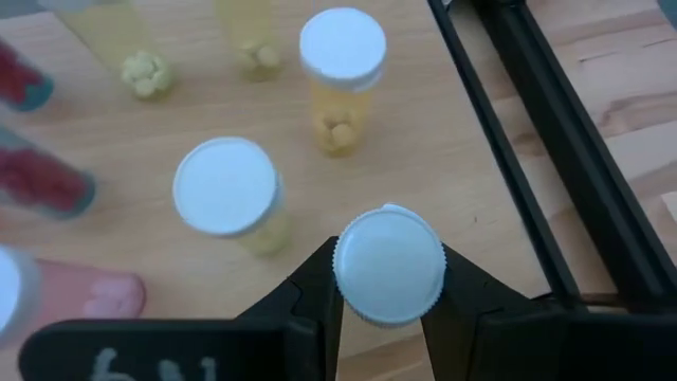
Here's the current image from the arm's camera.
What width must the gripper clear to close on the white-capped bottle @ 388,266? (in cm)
3 cm.
